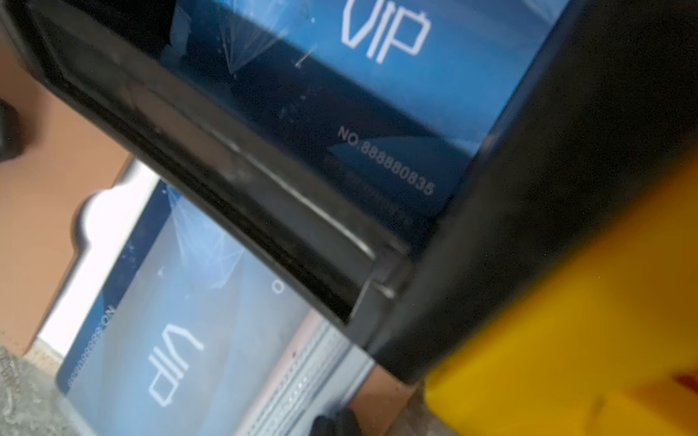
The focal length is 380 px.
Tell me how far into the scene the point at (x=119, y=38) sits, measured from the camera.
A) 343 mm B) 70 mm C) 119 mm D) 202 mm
B
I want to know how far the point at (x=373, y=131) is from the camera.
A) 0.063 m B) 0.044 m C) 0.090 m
C
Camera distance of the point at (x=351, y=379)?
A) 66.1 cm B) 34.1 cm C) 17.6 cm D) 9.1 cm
D
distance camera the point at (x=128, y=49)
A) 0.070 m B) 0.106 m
A
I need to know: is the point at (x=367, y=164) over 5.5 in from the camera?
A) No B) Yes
A
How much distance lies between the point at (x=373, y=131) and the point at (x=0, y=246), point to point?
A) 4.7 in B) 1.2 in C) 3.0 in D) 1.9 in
A
